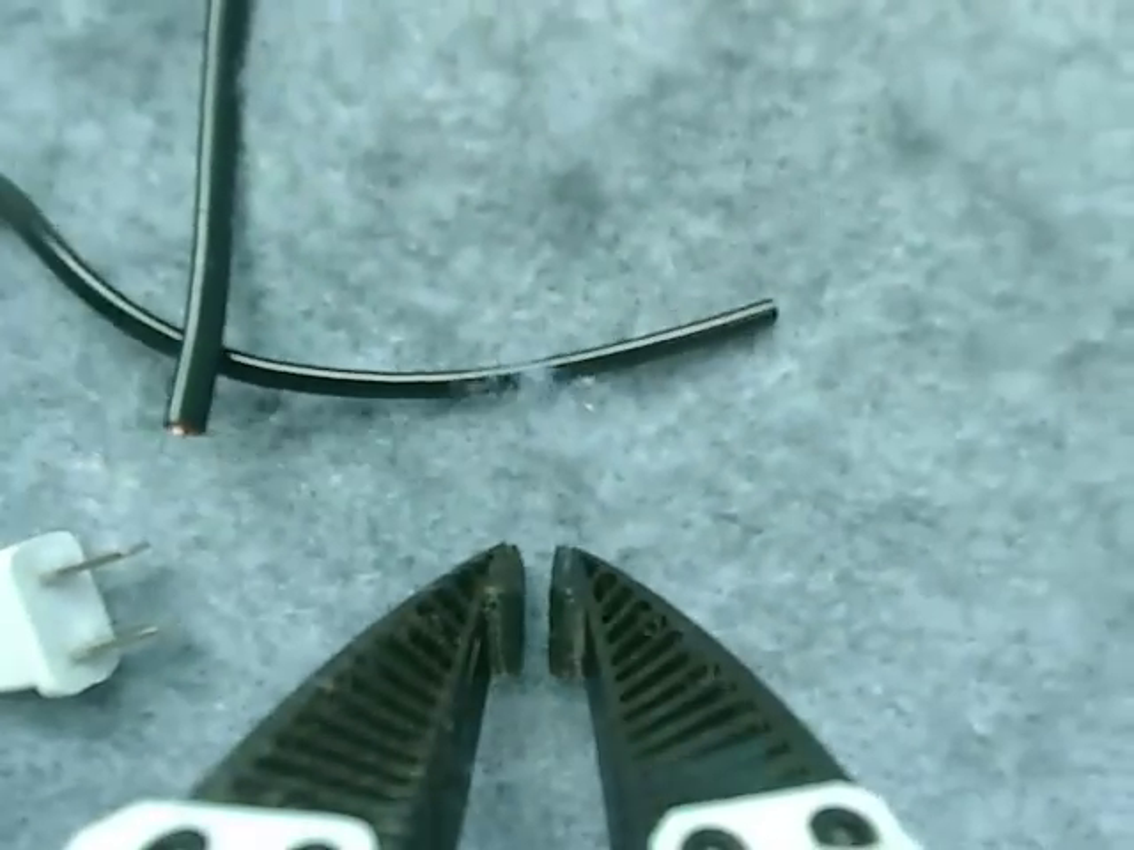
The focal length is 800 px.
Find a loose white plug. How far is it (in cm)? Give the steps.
Position in the image: (54, 611)
Edge pixels: (77, 544), (77, 691)
Size in pixels = 691 - 544 = 147 px
Real size ~ 2.2 cm
Depth = focal length * real size / size in pixels = 800 * 2.2 / 147 = 12.0 cm
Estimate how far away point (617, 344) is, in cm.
11.7
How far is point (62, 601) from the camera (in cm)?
12.2
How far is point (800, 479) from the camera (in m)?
0.118
